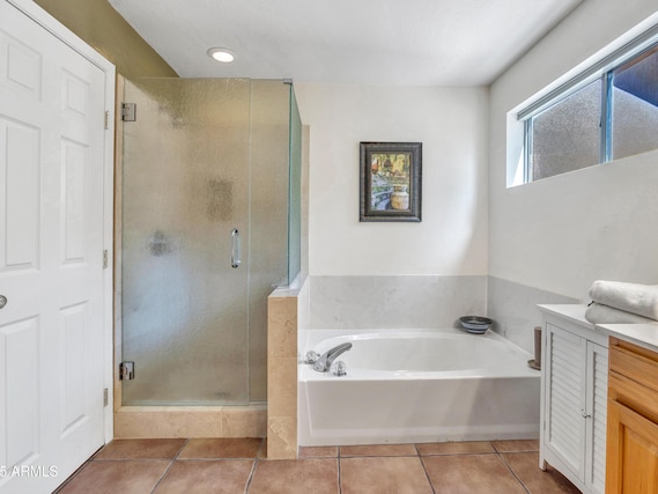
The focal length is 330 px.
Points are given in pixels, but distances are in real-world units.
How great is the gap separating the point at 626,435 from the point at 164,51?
300 centimetres

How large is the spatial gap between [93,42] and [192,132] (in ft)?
1.90

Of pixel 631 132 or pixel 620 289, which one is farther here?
pixel 631 132

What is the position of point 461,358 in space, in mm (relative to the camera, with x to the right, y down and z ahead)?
(1009, 837, 2467)

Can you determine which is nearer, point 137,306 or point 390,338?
point 137,306

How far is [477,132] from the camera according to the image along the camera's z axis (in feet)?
8.73

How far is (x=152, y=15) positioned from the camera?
1886 millimetres

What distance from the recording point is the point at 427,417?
182 centimetres

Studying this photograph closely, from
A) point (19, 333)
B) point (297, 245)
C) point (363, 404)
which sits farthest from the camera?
point (297, 245)

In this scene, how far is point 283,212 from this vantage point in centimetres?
194

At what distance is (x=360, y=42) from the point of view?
6.74 ft

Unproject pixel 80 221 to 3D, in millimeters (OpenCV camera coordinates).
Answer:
(-1175, -121, 1642)

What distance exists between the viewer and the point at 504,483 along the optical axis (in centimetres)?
151

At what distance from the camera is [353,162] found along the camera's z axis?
2665 mm

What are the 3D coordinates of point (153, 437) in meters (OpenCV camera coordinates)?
(-0.98, 1.07, 1.91)

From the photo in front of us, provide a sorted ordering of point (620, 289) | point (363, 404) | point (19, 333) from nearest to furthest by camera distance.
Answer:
point (620, 289) → point (19, 333) → point (363, 404)

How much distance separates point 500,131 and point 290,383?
2321 mm

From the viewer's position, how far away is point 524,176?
93.6 inches

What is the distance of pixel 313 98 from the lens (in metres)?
2.67

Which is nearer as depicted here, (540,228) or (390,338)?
(540,228)

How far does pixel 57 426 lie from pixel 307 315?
148 cm

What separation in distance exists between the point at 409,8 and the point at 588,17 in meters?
0.89

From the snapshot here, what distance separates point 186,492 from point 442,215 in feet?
7.76
